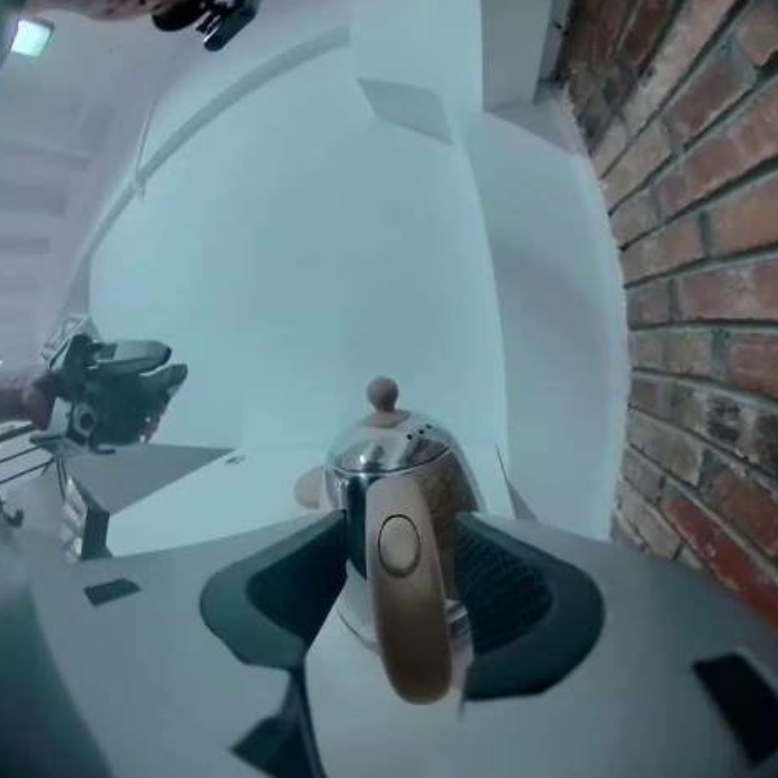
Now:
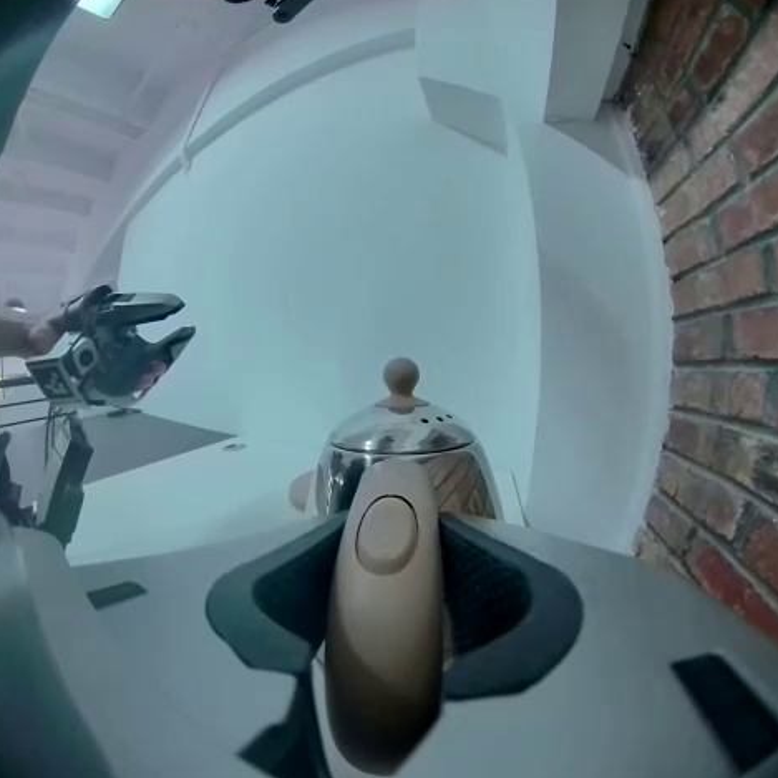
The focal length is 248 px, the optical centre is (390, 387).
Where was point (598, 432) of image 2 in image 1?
[564, 398]
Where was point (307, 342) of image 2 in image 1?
[288, 350]
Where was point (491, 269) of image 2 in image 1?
[451, 257]
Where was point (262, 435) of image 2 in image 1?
[260, 444]
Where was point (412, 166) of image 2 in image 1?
[363, 165]
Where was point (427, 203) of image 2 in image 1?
[382, 200]
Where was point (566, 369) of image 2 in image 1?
[527, 345]
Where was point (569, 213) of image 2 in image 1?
[515, 197]
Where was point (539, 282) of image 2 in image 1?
[493, 269]
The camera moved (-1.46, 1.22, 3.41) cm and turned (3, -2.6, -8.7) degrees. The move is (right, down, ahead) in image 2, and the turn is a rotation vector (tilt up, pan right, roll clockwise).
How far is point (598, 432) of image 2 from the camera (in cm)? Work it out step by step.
Same point in image 1: (564, 398)
Lens distortion: too large to triangulate
Depth by eye ≈ 28.1 cm
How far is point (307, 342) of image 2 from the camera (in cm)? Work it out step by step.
Same point in image 1: (288, 350)
Lens distortion: small
Corrected for the turn = (288, 350) rotated by (-3, 2.6, 8.7) degrees = (307, 350)
Parallax in y = 350 - 342 = 8 px, too small to triangulate
Depth by eye ≈ 61.1 cm
